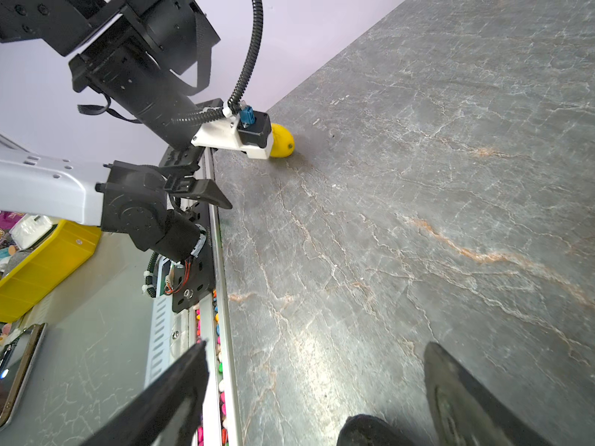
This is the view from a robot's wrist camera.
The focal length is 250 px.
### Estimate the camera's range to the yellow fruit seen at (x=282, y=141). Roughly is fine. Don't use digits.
forty centimetres

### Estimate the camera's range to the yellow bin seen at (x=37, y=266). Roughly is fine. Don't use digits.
sixty centimetres

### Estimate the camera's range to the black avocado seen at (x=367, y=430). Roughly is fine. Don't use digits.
sixteen centimetres

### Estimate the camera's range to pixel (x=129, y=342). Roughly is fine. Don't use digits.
forty centimetres

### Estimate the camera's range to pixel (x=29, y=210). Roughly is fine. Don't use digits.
twenty-nine centimetres

